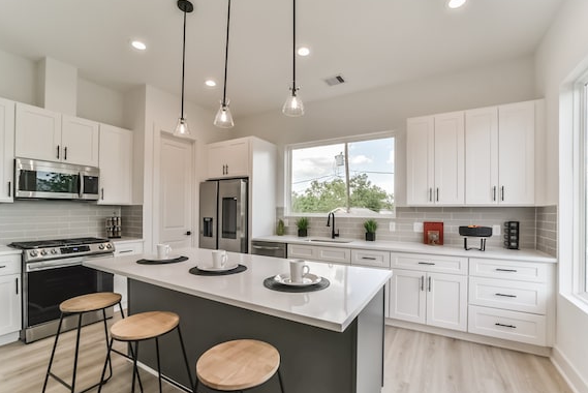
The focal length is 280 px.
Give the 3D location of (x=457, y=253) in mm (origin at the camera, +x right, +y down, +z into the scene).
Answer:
(1611, 566, 2736)

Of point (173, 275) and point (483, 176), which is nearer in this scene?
point (173, 275)

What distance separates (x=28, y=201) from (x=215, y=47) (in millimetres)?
2699

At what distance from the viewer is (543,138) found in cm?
262

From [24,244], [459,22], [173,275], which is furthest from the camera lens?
[24,244]

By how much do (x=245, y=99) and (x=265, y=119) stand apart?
54 centimetres

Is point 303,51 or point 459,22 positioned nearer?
point 459,22

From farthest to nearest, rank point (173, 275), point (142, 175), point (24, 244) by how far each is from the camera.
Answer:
point (142, 175) > point (24, 244) > point (173, 275)

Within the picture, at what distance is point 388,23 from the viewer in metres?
2.53

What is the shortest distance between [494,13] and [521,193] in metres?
1.63

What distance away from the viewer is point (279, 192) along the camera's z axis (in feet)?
15.1

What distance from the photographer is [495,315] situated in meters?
2.55

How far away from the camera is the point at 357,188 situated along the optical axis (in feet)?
13.2

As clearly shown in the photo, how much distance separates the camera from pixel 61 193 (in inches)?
130

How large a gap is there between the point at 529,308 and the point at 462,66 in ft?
8.52

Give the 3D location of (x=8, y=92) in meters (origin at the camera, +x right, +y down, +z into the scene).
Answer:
(-3.10, -1.13, 3.25)

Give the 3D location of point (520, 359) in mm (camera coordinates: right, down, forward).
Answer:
(1972, 1417, 2369)

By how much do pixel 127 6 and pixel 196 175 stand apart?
2458 millimetres

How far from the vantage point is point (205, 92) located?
13.6 feet

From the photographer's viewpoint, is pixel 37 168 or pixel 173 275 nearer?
pixel 173 275

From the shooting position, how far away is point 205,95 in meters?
4.26

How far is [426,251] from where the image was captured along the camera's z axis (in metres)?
2.86

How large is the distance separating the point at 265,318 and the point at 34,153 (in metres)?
3.22
